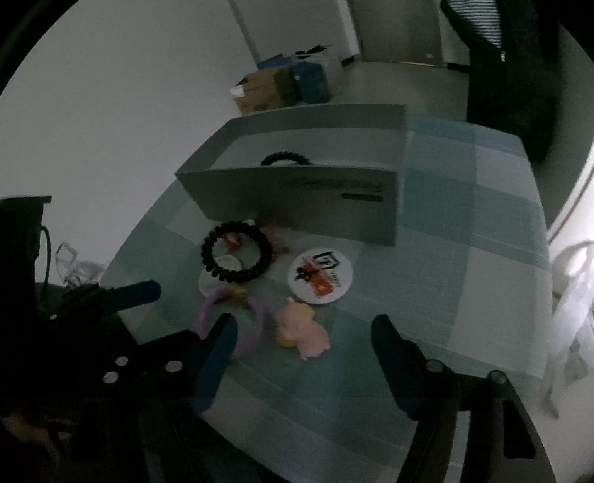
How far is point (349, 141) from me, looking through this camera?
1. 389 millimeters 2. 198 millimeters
2. 198 millimeters
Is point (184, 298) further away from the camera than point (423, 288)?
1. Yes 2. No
1. Yes
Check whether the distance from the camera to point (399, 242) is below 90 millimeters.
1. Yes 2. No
2. No
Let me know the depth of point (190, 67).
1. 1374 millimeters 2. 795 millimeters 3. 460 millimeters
2. 795 millimeters
